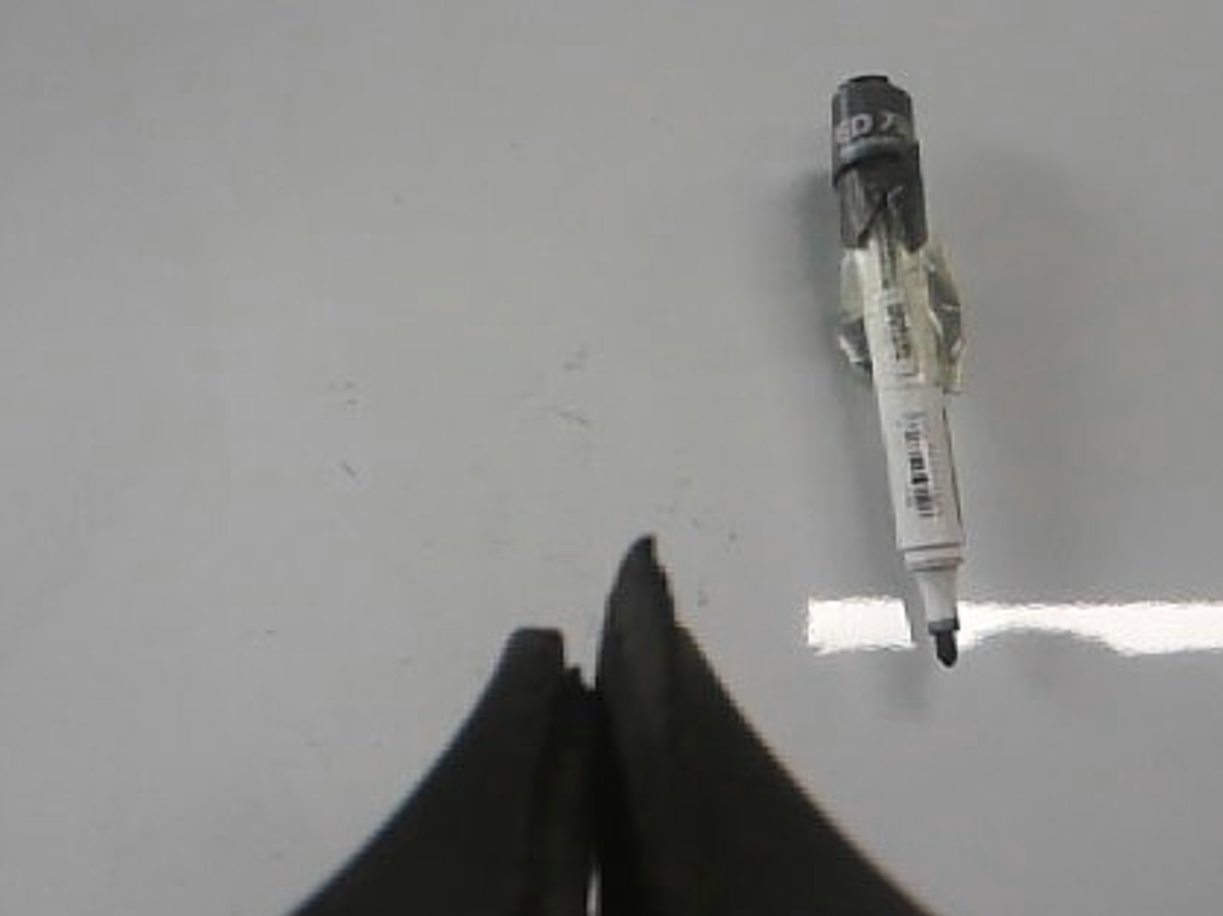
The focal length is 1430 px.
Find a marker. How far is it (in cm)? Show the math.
Location: (900, 299)
Edges: (888, 84), (915, 591)
Span in the image = sqrt((915 - 888)**2 + (591 - 84)**2) = 508 px
Actual span ~ 11.8 cm
Depth = focal length * actual span / span in the image = 1430 * 11.8 / 508 = 33.2 cm
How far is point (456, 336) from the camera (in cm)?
36.0
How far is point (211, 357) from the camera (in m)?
0.36
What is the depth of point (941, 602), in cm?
32.1
